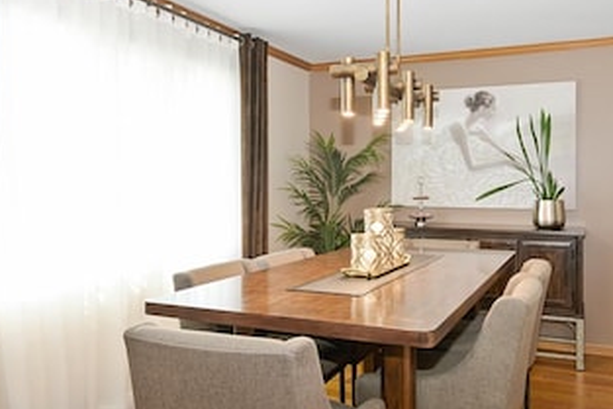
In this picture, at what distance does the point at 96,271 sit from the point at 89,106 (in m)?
0.83

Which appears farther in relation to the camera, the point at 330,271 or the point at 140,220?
the point at 140,220

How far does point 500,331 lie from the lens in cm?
181

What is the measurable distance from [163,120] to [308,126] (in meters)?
1.97

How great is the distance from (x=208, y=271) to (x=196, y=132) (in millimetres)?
1427

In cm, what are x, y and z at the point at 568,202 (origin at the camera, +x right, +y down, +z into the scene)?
(201, -2, 430)

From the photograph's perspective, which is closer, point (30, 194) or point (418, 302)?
point (418, 302)

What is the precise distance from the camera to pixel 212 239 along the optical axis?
3867 millimetres

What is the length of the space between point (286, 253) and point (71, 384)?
1225 mm

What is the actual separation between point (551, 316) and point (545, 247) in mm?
480

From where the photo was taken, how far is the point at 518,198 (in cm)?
441

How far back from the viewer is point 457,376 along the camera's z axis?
187 cm

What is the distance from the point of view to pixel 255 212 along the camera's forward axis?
4223mm

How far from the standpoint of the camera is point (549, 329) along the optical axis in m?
4.37

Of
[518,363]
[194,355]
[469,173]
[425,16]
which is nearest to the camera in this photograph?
[194,355]

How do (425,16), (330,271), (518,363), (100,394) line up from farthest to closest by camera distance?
(425,16)
(100,394)
(330,271)
(518,363)

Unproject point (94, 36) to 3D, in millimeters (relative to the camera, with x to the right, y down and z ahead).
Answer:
(-1069, -857, 2983)

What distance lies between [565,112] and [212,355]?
376 cm

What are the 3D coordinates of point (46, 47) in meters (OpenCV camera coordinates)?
(-1.20, -0.73, 2.74)

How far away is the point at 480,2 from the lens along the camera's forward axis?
3.41 meters

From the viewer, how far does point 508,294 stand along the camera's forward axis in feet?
6.64

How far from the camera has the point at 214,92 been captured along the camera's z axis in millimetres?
3891

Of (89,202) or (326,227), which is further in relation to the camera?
(326,227)
